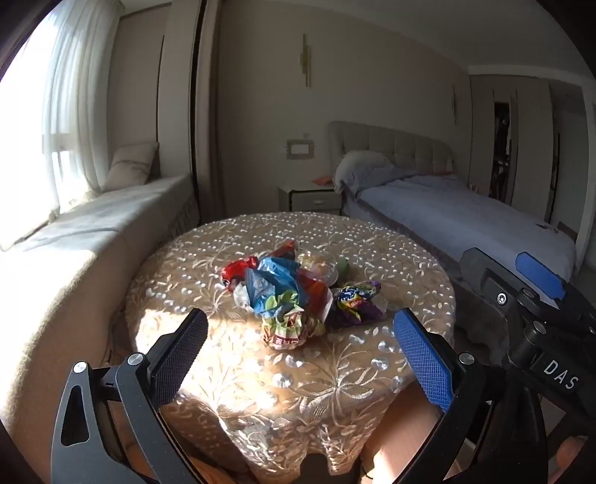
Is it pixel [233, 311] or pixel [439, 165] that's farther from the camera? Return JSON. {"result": "pixel [439, 165]"}
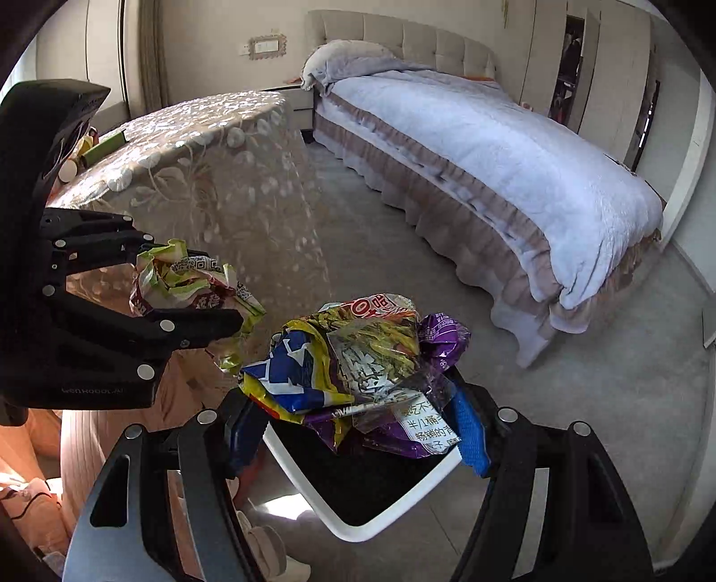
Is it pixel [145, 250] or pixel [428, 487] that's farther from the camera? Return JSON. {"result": "pixel [428, 487]"}
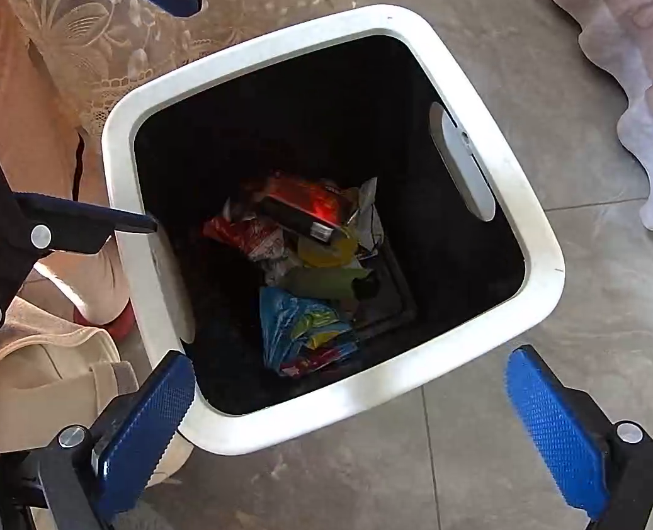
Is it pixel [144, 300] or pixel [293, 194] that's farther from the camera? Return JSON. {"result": "pixel [293, 194]"}
